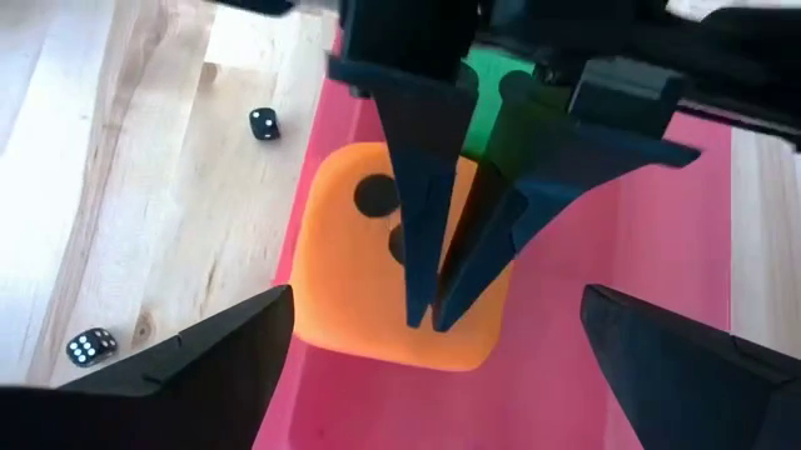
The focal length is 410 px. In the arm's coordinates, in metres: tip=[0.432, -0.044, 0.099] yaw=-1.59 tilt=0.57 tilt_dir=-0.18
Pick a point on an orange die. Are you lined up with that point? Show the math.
Orange die: pixel (364, 275)
Where the gripper would land: (438, 300)
Error right in the image ≈ -0.021 m
Error up in the image ≈ 0.010 m
Image right, in the arm's axes = (cos(yaw), sin(yaw)) = (cos(-1.59), sin(-1.59)) = (-0.019, -1.000)
Image up, in the arm's axes = (-sin(yaw), cos(yaw)) = (1.000, -0.019)
Move = error right · image right + error up · image up = -0.021 · (-0.019, -1.000) + 0.010 · (1.000, -0.019) = (0.010, 0.021) m
Target = tip + move = (0.432, -0.044) + (0.010, 0.021) = (0.442, -0.023) m
Distance to move = √(0.010² + 0.021²) = 0.023 m
Lined up (within 0.02 m)? 0.023 ≥ 0.02, so no
